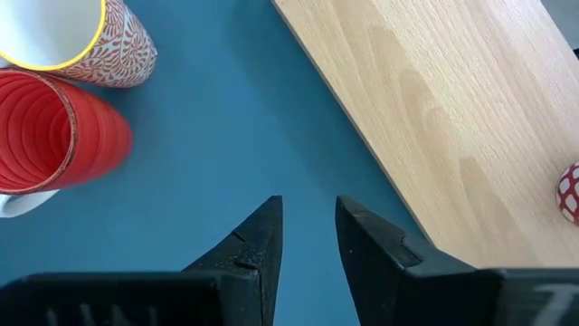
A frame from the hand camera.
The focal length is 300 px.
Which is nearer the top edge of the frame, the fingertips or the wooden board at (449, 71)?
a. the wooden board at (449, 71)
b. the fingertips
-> a
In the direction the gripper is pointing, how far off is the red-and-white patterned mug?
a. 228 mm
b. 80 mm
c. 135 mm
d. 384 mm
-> c
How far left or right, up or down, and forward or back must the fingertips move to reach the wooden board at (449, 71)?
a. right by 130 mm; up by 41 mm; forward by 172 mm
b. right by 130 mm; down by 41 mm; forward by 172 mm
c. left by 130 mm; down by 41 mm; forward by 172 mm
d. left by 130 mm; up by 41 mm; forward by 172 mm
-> a
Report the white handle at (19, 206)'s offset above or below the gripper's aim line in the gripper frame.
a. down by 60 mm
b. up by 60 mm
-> a
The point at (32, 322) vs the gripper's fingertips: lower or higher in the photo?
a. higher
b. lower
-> b
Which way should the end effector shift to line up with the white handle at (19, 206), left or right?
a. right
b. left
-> b
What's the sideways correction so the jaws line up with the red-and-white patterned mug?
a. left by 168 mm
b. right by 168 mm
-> a
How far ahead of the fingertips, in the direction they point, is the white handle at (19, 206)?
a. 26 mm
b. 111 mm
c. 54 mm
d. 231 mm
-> b
